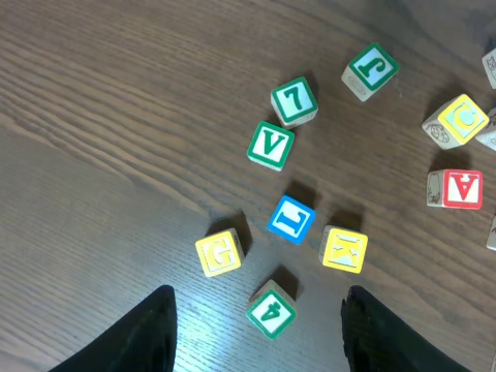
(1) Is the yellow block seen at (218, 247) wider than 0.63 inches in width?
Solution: Yes
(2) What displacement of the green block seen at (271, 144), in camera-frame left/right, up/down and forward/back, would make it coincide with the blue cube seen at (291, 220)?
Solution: Right by 0.6 inches, down by 2.4 inches, back by 0.1 inches
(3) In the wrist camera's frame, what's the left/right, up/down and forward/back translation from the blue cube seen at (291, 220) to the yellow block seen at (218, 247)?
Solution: Left by 2.3 inches, down by 0.8 inches, forward by 0.1 inches
